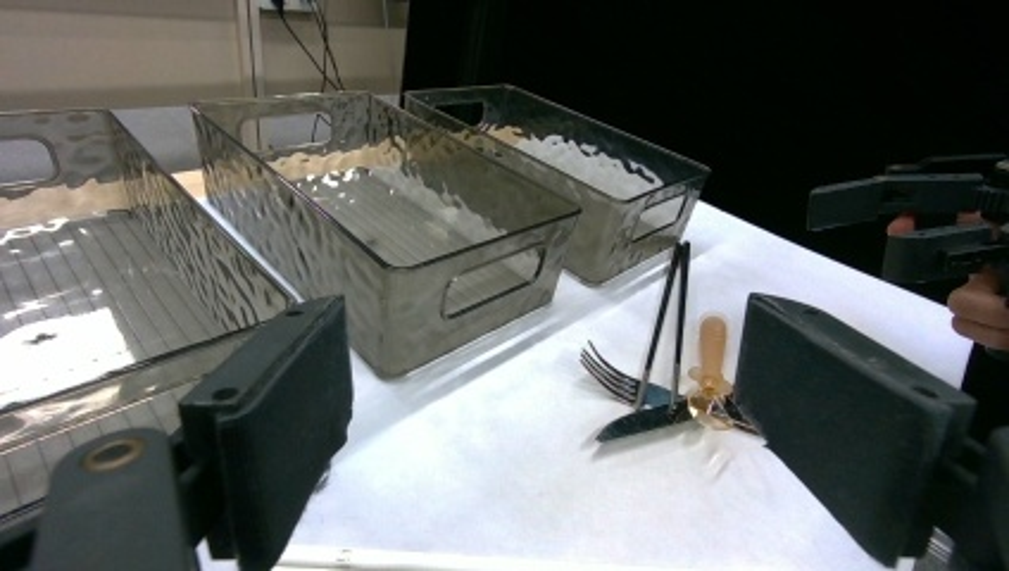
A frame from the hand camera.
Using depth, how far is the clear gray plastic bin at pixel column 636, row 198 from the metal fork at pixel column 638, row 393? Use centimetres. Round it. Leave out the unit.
14
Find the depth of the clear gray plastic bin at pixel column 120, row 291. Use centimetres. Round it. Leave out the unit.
31
